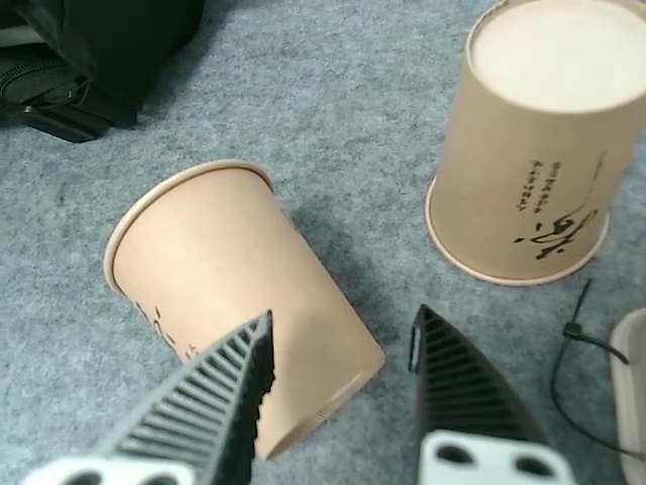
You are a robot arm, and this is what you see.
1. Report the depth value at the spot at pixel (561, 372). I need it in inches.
6.9 in
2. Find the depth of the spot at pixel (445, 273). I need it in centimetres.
20.3 cm
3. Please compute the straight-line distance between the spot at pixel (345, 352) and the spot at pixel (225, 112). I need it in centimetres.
18.9 cm
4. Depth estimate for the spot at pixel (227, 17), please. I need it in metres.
0.326 m
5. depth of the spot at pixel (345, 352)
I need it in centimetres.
14.6 cm
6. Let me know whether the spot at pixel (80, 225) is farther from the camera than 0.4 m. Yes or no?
no
